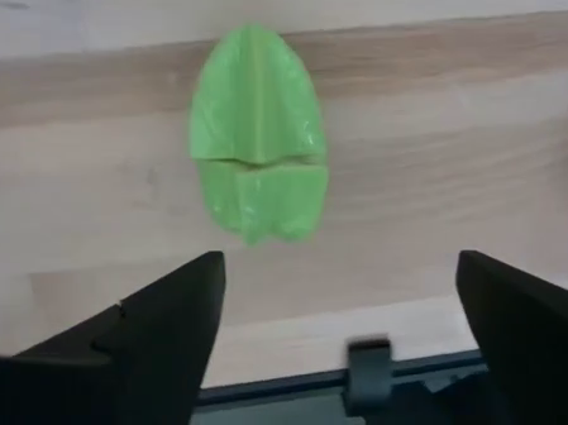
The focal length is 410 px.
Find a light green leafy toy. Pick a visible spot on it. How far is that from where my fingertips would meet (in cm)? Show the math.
Where the fingertips would meet: at (344, 272), depth ≈ 11.0 cm
Light green leafy toy: at (257, 144), depth ≈ 13.3 cm
Ahead = object depth - fingertip depth = 13.3 - 11.0 = 2.3 cm
Right of the fingertips ≈ -2.6 cm
Down from the fingertips ≈ -3.7 cm
Distance = sqrt(ahead^2 + right^2 + down^2) = sqrt(2.3^2 + (-2.6)^2 + (-3.7)^2) = 5.1 cm
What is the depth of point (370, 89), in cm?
16.9
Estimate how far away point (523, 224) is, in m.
0.207
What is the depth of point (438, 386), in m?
0.249
